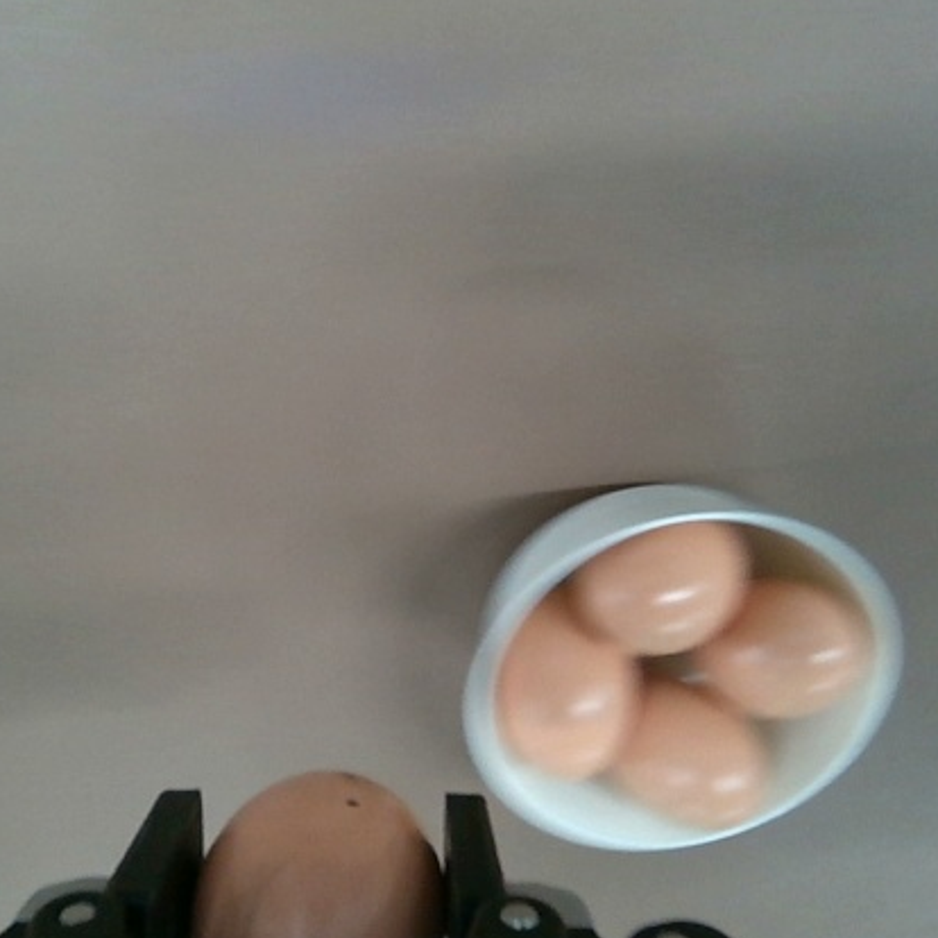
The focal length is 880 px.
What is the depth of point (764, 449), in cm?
26.7
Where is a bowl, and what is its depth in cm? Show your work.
Position in the image: (814, 746)
Edges: (483, 625), (879, 724)
Span in pixels = sqrt((879 - 483)^2 + (724 - 625)^2) = 408 px
True span: about 12.5 cm
Distance from the camera = focal length * true span / span in pixels = 880 * 12.5 / 408 = 27.0 cm
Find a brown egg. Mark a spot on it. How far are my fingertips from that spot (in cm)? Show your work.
Where the fingertips would meet: at (326, 841), depth: about 16.4 cm
Brown egg: at (794, 649), depth: about 24.5 cm
Ahead = object depth - fingertip depth = 24.5 - 16.4 = 8.1 cm
Right of the fingertips: about 12.6 cm
Down from the fingertips: about -2.4 cm
Straight-line distance = sqrt(ahead^2 + right^2 + down^2) = sqrt(8.1^2 + 12.6^2 + (-2.4)^2) = 15.2 cm
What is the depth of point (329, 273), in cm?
24.1
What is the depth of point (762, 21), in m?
0.216
